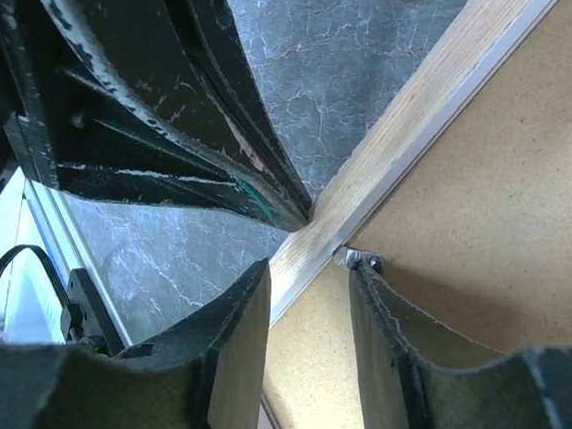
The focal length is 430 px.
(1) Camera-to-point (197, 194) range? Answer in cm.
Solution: 14.9
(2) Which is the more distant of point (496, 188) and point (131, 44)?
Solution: point (496, 188)
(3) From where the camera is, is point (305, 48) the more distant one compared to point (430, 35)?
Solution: Yes
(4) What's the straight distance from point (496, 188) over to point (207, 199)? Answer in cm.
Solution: 9.2
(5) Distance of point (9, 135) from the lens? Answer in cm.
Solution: 10.5
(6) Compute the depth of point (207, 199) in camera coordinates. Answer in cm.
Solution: 15.0
